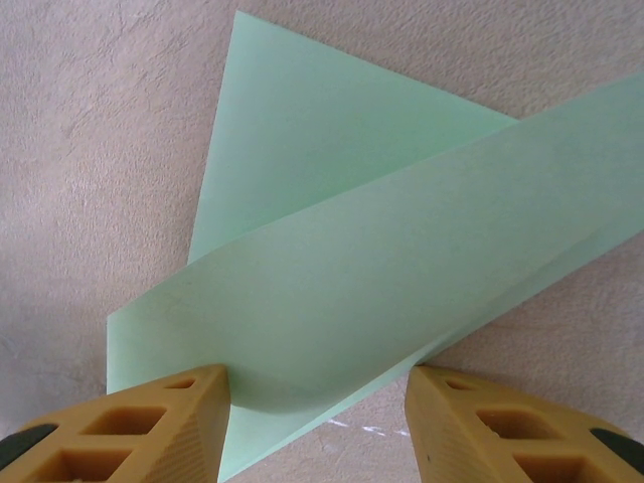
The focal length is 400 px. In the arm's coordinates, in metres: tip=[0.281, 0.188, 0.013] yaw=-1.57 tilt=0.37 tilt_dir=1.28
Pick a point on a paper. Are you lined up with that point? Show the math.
Paper: at (320, 304)
Going straight down, the gripper lands at: (322, 382)
Error right in the image ≈ 0.001 m
Error up in the image ≈ 0.023 m
Image right, in the arm's axes = (cos(yaw), sin(yaw)) = (cos(-1.57), sin(-1.57)) = (0.001, -1.000)
Image up, in the arm's axes = (-sin(yaw), cos(yaw)) = (1.000, 0.001)
Move = error right × image right + error up × image up = 0.001 × (0.001, -1.000) + 0.023 × (1.000, 0.001) = (0.023, -0.001) m
New position = tip + move = (0.281, 0.188) + (0.023, -0.001) = (0.304, 0.187) m
Distance to move = √(0.023² + (-0.001)²) = 0.023 m
Lined up (within 0.02 m)? 0.023 ≥ 0.02, so no
